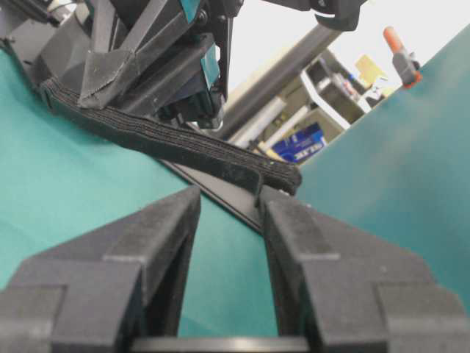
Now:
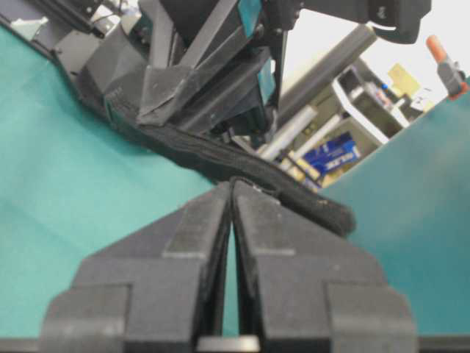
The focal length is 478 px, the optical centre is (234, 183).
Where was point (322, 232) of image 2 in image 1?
on the gripper
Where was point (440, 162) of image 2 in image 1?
[394, 149]
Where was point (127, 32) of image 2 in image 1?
[81, 21]
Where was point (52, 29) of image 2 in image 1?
[6, 17]
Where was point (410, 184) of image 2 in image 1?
[366, 171]
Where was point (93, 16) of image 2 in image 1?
[50, 5]
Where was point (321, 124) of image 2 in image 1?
[290, 115]
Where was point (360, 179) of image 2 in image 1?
[319, 167]
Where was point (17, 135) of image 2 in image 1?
out of view
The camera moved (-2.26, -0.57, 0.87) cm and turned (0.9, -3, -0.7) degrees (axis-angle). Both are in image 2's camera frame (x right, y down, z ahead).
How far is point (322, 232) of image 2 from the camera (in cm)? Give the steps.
Same point in image 1: it moves with the camera, so can't triangulate
Depth ≈ 10.6 cm
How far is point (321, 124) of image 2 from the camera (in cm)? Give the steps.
Same point in image 1: (290, 115)
Lens distortion: small
Without the rotation = (290, 115) rotated by (-0.9, 3, 0.7) degrees = (316, 123)
Parallax in x = 316 - 321 = -5 px, too small to triangulate
Depth ≈ 239.1 cm
